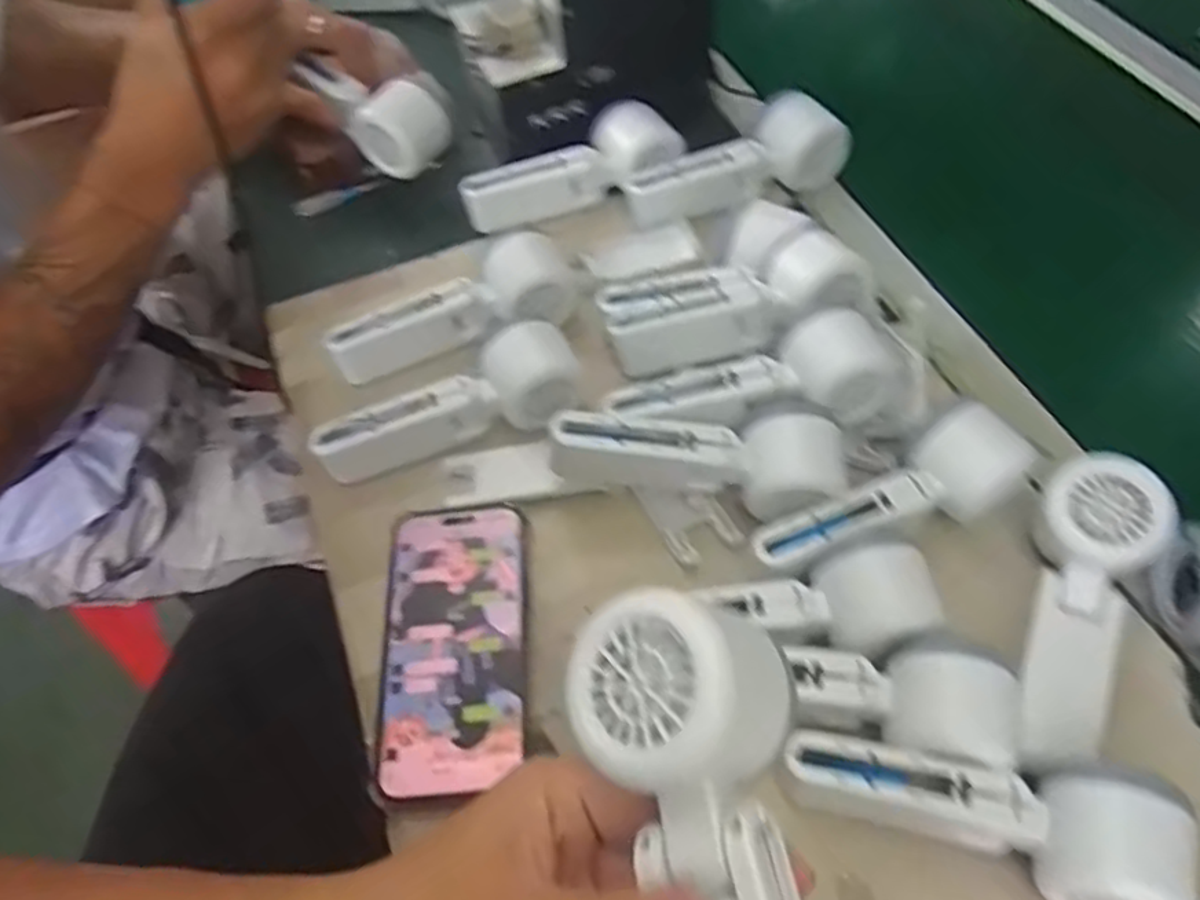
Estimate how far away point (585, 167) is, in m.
0.604
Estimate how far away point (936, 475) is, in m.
0.426
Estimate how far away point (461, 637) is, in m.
0.438
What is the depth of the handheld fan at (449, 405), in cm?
49.8
